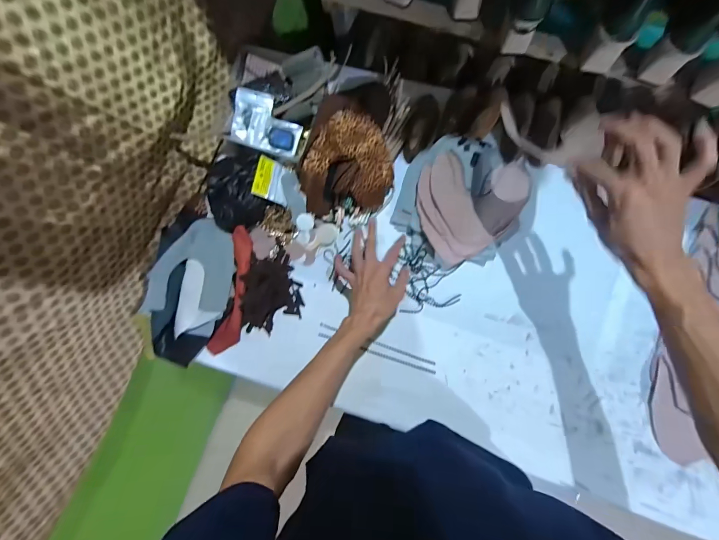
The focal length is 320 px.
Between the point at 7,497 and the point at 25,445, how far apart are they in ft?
0.348

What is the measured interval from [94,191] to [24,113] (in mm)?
138

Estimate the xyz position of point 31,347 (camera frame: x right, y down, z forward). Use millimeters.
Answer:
(-518, 122, 512)

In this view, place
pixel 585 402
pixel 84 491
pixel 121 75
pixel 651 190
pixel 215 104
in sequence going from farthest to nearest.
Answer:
pixel 84 491 > pixel 215 104 > pixel 585 402 > pixel 121 75 > pixel 651 190

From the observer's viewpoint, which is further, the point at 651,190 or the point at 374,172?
the point at 374,172

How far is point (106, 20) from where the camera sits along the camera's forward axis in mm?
437

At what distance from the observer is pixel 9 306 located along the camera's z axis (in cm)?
45.0

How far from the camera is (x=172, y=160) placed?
0.656 meters

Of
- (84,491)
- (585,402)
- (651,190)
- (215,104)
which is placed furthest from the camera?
(84,491)

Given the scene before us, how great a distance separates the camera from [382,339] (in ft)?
2.074

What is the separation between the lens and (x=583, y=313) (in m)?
0.604

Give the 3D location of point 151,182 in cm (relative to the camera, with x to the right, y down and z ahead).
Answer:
(-39.6, -16.7, 61.6)

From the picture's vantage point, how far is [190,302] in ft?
2.107

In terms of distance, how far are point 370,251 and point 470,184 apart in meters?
0.227

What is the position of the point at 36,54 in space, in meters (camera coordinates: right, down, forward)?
(-0.376, -0.252, 0.378)

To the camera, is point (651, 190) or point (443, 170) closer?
point (651, 190)

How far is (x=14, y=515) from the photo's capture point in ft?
1.996

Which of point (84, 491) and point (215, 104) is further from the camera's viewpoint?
point (84, 491)

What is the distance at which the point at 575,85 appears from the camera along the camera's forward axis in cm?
65.9

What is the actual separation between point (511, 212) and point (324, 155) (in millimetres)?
361

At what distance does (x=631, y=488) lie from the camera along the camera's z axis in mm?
565

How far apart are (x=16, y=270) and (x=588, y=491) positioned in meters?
0.966

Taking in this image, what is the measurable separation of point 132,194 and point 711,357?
32.43 inches
